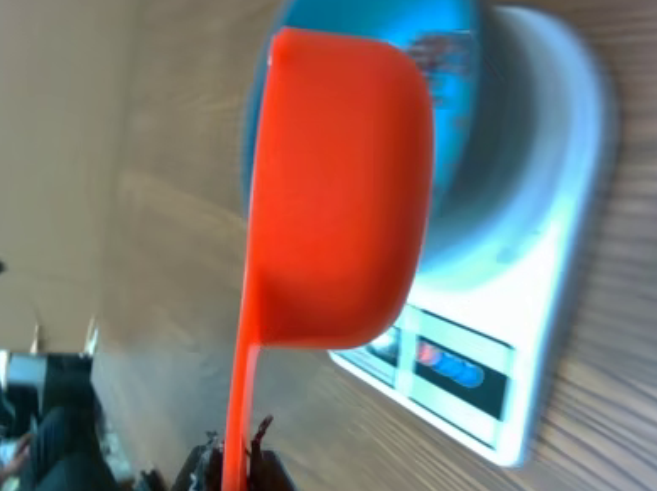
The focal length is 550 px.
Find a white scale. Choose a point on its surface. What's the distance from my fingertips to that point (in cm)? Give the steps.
Where the fingertips would meet: at (247, 476), depth ≈ 9.5 cm
White scale: at (461, 360), depth ≈ 28.3 cm
Forward = object depth - fingertip depth = 28.3 - 9.5 = 18.8 cm
Right of the fingertips ≈ 11.0 cm
Down from the fingertips ≈ 0.9 cm
Straight-line distance = √(forward² + right² + down²) = √(18.8² + 11.0² + 0.9²) = 21.8 cm
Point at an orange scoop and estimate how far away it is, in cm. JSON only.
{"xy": [345, 132], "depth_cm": 9.1}
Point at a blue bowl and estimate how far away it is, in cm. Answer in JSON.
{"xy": [394, 9], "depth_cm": 28.8}
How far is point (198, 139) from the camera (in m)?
0.674
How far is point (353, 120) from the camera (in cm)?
9.2
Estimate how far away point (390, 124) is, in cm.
9.2
